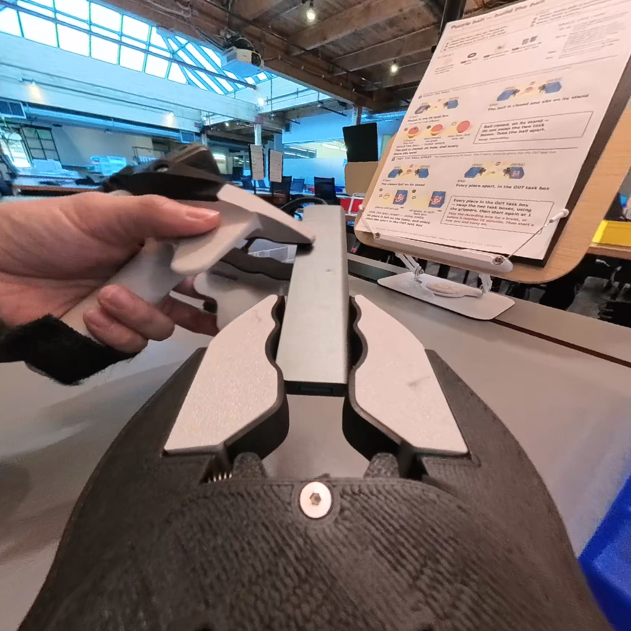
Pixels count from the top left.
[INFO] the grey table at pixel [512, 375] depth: 30 cm
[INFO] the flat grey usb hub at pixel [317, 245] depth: 15 cm
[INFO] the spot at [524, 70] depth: 40 cm
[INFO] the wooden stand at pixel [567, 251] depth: 33 cm
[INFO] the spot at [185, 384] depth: 8 cm
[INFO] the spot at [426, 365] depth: 9 cm
